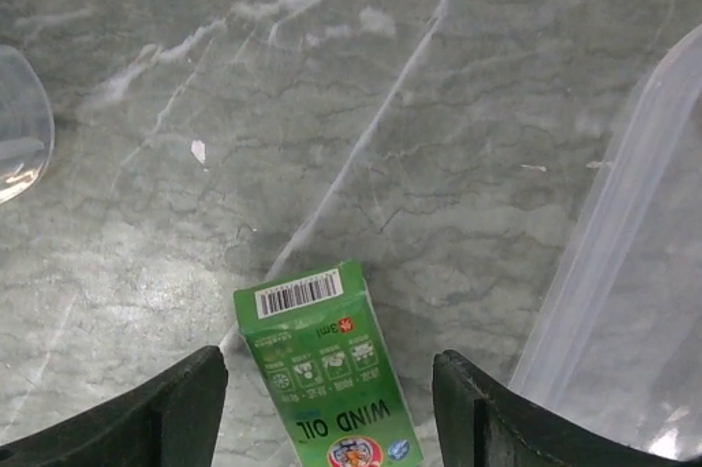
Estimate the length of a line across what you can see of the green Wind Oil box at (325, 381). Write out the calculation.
Real span ≈ 3.2 cm
Opposite edges: (272, 399), (388, 361)
Apparent span = sqrt((388 - 272)^2 + (399 - 361)^2) = 122 px
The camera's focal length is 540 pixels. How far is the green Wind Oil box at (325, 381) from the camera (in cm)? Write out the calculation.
Depth = focal length * real span / apparent span = 540 * 3.2 / 122 = 14.2 cm
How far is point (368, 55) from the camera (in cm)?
12.9
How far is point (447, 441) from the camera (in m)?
0.13
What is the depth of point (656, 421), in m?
0.17
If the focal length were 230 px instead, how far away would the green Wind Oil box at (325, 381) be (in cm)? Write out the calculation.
Depth = focal length * real span / apparent span = 230 * 3.2 / 122 = 6.0 cm
